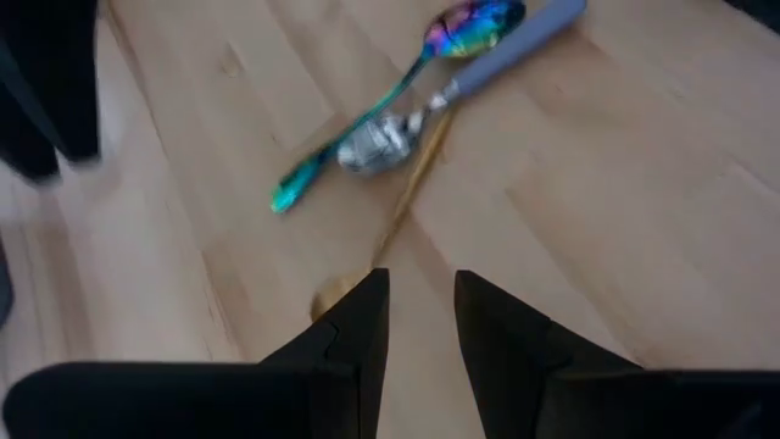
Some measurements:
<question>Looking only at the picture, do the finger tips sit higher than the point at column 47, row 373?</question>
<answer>yes</answer>
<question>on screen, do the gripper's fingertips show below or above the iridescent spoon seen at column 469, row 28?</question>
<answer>below</answer>
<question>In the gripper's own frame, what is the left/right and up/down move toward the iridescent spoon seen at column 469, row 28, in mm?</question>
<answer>35 to the right, 84 up</answer>
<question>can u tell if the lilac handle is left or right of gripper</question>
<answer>right</answer>
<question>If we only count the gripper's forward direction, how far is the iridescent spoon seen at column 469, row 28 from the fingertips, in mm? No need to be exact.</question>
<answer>163</answer>
